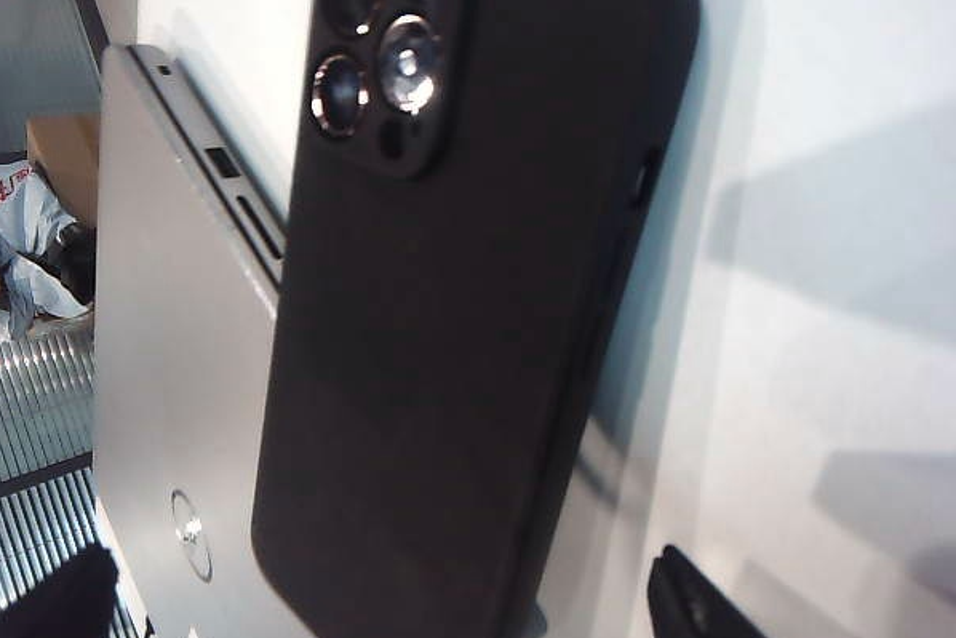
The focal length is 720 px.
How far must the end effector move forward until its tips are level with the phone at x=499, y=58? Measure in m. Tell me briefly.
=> 0.060 metres along the approach axis.
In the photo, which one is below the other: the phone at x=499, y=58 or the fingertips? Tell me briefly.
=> In the photo, the fingertips are below the phone at x=499, y=58.
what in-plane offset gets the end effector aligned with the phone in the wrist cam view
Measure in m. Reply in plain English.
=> Needs 0.015 metres to the right and 0.051 metres up to point at the phone.
